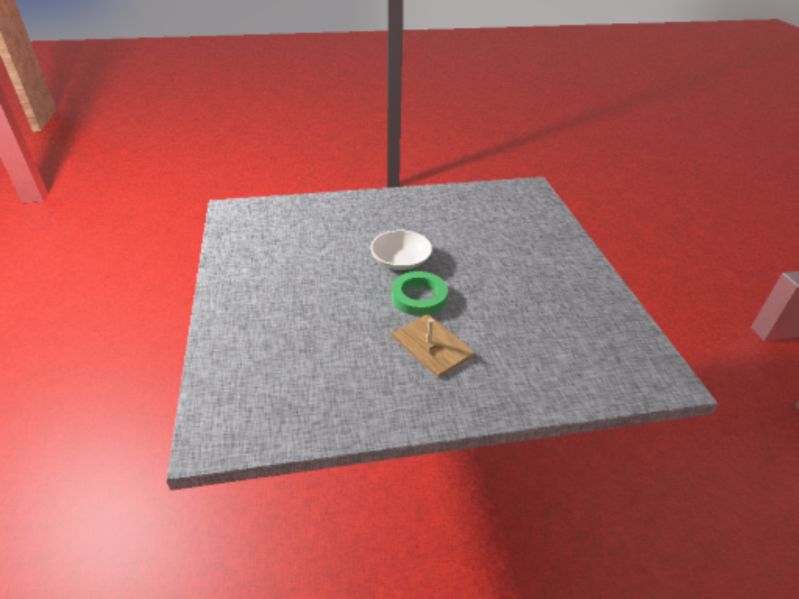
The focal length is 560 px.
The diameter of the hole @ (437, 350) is 3 cm.
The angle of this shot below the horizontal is 40 degrees.
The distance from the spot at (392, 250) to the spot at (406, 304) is 22 cm.
